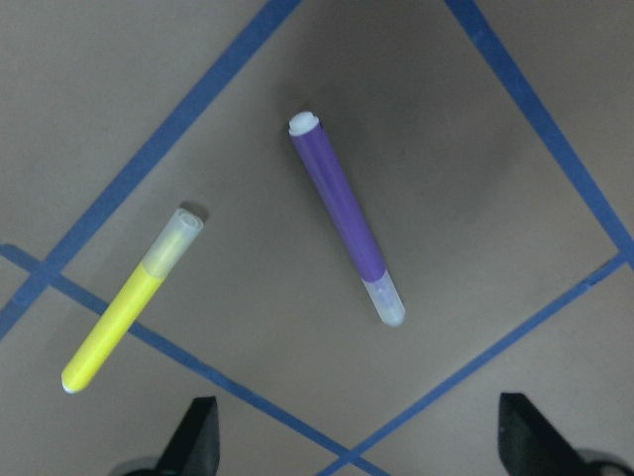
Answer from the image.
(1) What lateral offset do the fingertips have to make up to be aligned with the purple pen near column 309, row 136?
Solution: Left: 18 millimeters
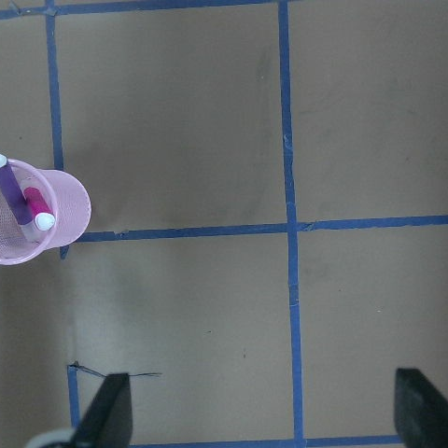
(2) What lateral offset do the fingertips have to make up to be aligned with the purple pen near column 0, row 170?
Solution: Left: 197 millimeters
